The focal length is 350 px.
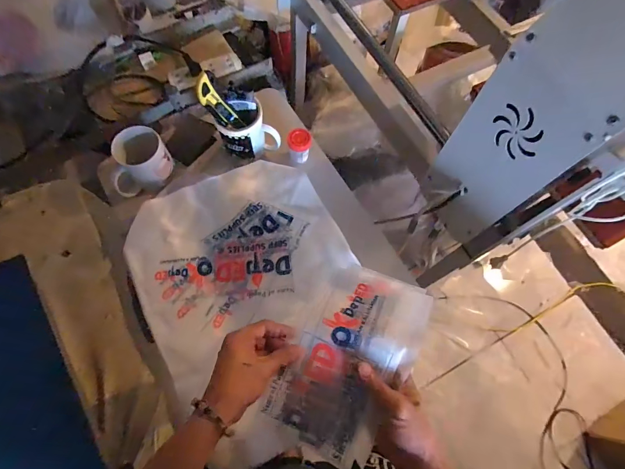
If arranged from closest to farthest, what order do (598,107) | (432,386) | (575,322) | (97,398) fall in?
(598,107) < (97,398) < (432,386) < (575,322)

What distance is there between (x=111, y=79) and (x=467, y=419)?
54.35 inches

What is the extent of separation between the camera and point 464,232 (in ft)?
2.137

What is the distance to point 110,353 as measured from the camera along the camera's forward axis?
548mm

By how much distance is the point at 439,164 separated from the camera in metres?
0.641

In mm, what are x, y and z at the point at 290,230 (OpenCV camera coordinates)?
(-38, -8, 603)

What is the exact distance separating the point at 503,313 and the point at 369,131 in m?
0.853

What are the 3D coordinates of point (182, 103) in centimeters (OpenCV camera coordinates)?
(-26.9, -27.0, 71.9)

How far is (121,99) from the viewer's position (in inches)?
28.89

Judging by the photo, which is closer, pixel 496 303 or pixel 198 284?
pixel 198 284

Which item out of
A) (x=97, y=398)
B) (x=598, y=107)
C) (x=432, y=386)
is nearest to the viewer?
(x=598, y=107)

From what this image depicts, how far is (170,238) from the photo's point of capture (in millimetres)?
586

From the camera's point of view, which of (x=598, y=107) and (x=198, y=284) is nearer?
(x=598, y=107)

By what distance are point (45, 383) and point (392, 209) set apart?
102.2cm

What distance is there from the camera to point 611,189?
17.30 inches

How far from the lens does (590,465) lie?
1.144m

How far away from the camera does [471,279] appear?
1.359 metres

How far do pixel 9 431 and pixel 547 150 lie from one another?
3.093 ft

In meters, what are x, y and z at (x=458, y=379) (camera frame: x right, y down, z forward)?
(0.503, 0.501, 1.203)

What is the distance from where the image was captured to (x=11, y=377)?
2.027 ft

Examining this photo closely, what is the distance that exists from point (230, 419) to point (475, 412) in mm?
1089

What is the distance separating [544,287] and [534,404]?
1.383 feet

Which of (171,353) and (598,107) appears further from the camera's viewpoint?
(171,353)
